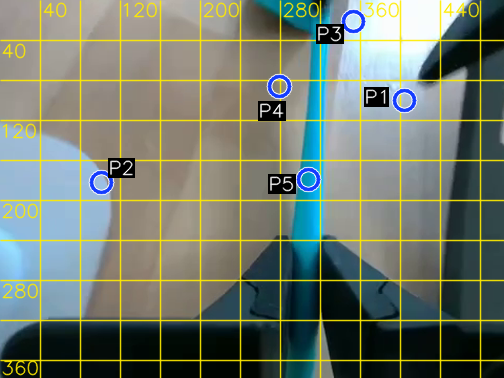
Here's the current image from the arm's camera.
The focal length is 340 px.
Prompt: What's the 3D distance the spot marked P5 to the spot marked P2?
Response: about 5.3 cm

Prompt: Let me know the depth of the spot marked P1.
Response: about 13.9 cm

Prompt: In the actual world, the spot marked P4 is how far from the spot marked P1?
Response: about 5.6 cm

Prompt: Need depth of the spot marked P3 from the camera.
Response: about 14.5 cm

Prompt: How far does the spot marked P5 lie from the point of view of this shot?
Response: about 9.3 cm

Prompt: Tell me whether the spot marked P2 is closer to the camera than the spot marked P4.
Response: yep

